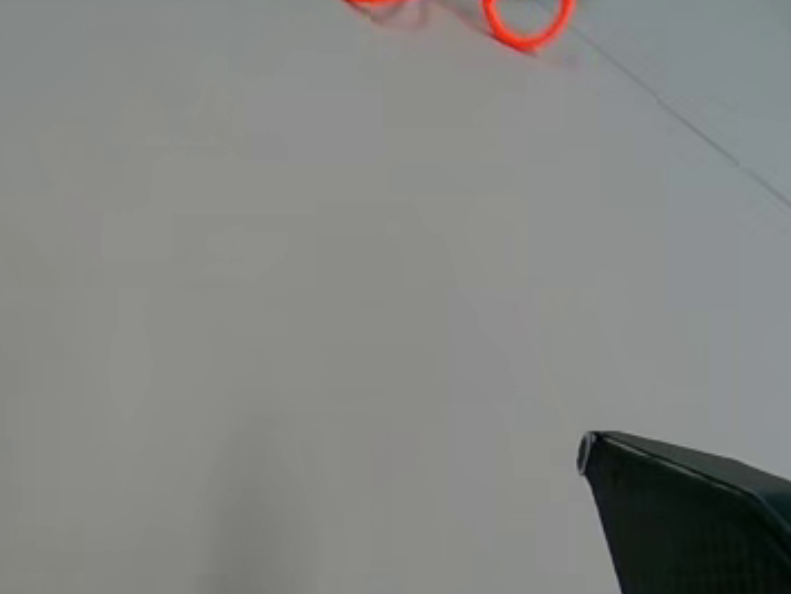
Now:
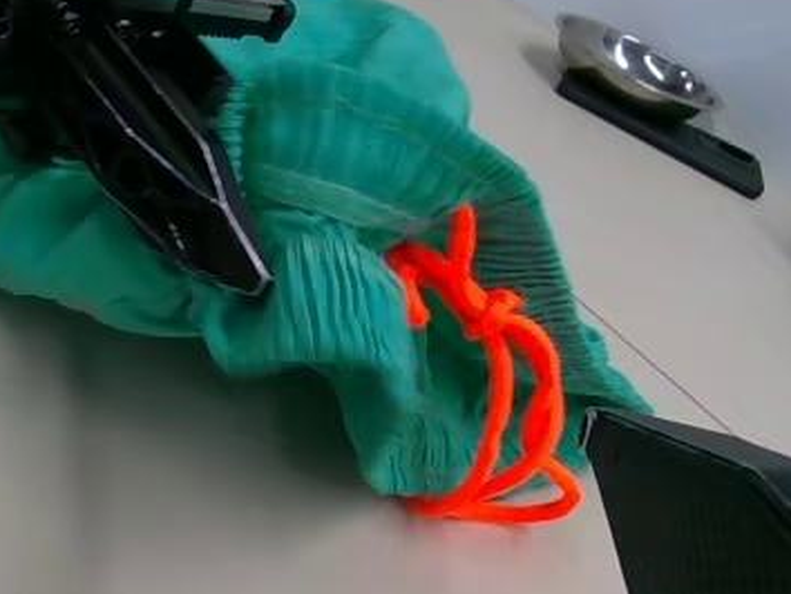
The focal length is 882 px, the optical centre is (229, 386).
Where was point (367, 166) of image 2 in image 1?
moved
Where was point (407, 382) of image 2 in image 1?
moved
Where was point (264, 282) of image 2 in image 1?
moved
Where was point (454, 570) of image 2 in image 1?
hidden
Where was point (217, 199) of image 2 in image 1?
moved
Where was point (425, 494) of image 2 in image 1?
moved
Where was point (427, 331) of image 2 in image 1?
moved
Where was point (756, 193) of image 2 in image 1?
out of view
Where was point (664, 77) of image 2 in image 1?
out of view
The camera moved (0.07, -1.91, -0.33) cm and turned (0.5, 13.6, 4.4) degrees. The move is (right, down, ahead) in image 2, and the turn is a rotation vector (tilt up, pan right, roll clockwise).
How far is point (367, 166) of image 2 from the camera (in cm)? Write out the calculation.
Match in image 1: it moved, so can't triangulate
Depth by eye ≈ 20.2 cm
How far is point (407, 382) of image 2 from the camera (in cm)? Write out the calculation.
Match in image 1: it moved, so can't triangulate
Depth by eye ≈ 19.1 cm
